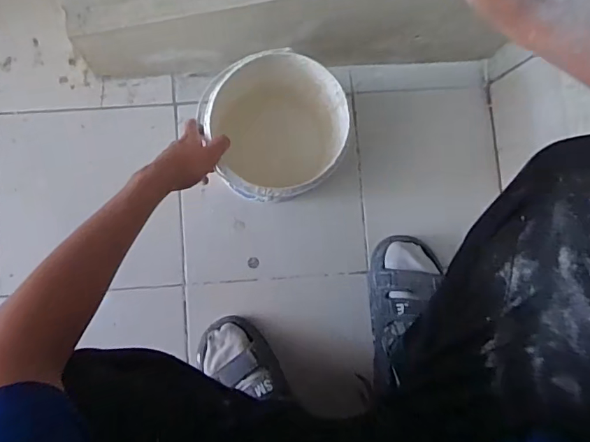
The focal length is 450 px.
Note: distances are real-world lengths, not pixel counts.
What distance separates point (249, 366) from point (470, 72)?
0.612m

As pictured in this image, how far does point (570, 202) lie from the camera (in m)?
0.332

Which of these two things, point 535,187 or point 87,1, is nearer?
point 535,187

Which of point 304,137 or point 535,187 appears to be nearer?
point 535,187

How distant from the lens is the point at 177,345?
31.82 inches

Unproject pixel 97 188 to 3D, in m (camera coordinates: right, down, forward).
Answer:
(-0.338, -0.055, 0.729)

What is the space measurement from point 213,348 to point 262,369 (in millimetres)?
82

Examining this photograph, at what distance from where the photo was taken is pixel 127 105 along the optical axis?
719mm

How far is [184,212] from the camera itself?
72.5 centimetres

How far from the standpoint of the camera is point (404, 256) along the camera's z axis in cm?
72.6

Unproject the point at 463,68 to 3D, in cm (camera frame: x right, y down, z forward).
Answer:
(28.5, -26.4, 79.7)

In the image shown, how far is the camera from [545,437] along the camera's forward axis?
1.129ft

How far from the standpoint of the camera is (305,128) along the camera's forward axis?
74.0 centimetres

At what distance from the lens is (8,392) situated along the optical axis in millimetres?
259

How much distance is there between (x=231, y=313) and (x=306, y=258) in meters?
0.152

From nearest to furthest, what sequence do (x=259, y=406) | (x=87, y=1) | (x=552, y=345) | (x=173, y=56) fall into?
(x=552, y=345) < (x=259, y=406) < (x=87, y=1) < (x=173, y=56)

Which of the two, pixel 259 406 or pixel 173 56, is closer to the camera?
pixel 259 406

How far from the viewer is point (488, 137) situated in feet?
2.641

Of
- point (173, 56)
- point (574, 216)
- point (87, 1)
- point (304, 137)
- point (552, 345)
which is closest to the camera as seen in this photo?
point (574, 216)

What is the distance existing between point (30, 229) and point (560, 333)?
723mm

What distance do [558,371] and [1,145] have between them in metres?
0.794

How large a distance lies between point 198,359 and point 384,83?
560 millimetres

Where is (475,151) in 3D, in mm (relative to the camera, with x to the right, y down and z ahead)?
(307, -123, 813)
